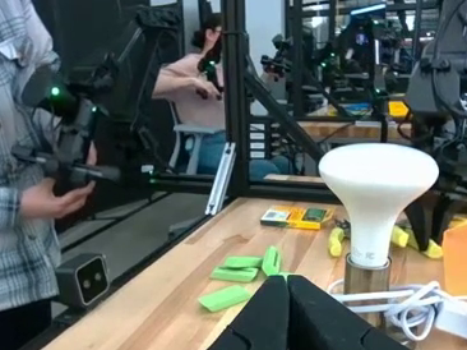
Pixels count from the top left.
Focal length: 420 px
Q1. Moving from the green eraser block located at (234, 294) to the white domed lamp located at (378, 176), does the horizontal pixel coordinate increase?
A1. yes

Q2. If this photo were printed on thin paper and held up to a light, would the green eraser block located at (234, 294) look to the right or left of the white domed lamp when seen from the back?
A2. right

